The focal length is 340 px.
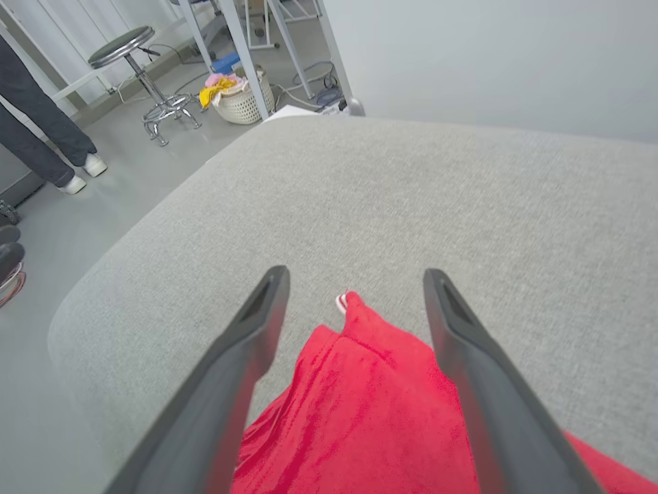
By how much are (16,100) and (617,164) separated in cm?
210.5

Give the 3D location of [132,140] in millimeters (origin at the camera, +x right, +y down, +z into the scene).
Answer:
(-1166, -630, 2020)

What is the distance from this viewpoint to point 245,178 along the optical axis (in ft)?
1.569

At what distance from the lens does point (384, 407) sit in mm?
182

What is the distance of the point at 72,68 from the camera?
2.503m

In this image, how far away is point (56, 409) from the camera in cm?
98.8

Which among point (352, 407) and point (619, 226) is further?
point (619, 226)

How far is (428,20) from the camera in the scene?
54.2 centimetres

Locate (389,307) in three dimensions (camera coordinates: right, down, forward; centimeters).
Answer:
(4.7, 4.7, 26.0)

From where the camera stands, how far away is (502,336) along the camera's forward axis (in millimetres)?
215

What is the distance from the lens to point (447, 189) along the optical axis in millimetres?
320

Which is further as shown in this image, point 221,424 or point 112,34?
point 112,34

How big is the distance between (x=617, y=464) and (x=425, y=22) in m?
0.625

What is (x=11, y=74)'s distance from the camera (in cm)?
142.3

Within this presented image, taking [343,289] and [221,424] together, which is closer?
[221,424]

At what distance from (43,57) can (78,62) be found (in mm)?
213

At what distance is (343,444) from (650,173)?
0.321 m

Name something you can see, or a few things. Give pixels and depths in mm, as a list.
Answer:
- red cloth [371,411]: 184 mm
- stool [133,42]: 1462 mm
